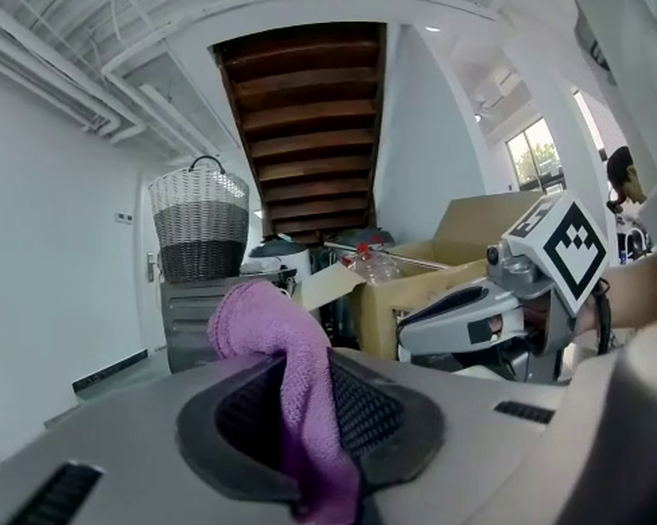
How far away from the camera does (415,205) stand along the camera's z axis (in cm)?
158.2

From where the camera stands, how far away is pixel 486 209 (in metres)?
0.796

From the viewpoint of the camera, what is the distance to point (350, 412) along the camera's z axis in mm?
81

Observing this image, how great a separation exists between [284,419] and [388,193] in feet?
7.493

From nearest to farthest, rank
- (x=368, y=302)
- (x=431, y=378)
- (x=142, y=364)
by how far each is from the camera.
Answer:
(x=431, y=378) < (x=368, y=302) < (x=142, y=364)

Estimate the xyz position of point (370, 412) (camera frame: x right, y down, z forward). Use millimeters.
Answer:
(17, 57, 69)

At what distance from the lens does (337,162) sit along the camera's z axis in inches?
77.60

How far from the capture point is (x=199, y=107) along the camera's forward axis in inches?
57.65

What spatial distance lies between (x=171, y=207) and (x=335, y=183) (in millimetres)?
1870

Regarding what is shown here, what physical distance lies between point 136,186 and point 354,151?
2442 millimetres

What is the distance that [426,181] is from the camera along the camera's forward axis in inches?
53.39

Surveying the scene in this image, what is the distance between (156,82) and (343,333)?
2722mm

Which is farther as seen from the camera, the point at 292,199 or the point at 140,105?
the point at 292,199

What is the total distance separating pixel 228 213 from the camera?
2.282 ft

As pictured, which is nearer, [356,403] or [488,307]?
[356,403]

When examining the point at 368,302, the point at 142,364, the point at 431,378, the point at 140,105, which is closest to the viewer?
the point at 431,378

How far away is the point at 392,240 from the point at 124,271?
2.569m

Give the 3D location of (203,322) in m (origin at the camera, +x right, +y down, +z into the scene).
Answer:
(-0.485, 0.245, 0.699)

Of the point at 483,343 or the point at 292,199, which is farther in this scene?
the point at 292,199

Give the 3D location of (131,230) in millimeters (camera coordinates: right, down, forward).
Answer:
(-2060, -309, 1539)

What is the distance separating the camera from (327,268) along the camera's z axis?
101.5 cm

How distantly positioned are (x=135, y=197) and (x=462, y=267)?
9.146 feet

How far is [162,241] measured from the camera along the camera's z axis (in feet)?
1.981
